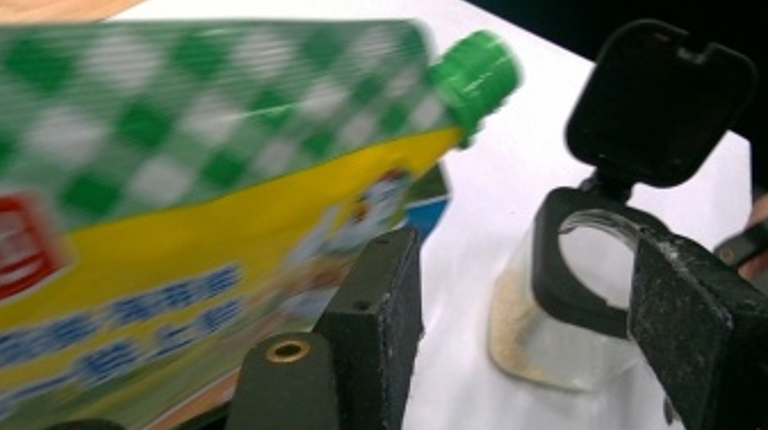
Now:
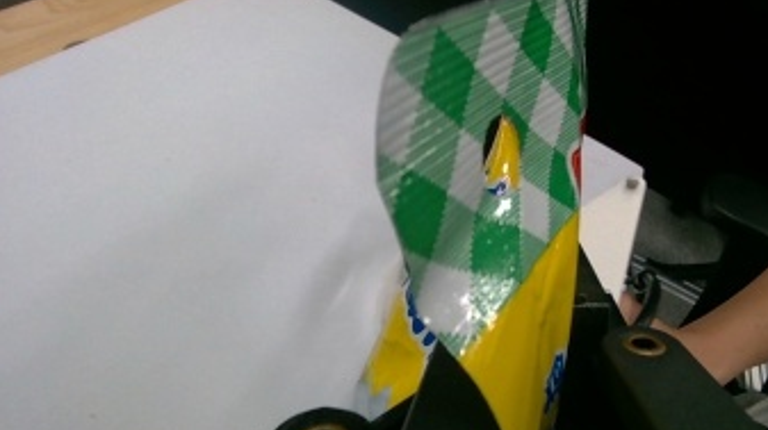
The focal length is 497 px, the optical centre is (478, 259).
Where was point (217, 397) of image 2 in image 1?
out of view
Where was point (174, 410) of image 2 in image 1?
out of view
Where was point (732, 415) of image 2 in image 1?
on the gripper
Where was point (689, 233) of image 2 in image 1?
hidden
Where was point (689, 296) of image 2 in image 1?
hidden
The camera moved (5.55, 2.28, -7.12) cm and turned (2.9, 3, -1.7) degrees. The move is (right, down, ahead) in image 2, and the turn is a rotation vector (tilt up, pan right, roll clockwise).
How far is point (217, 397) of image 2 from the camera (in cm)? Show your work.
Same point in image 1: out of view, so can't triangulate
Depth by eye ≈ 28.0 cm
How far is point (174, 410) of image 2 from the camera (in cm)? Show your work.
Same point in image 1: out of view, so can't triangulate
Depth by eye ≈ 26.9 cm
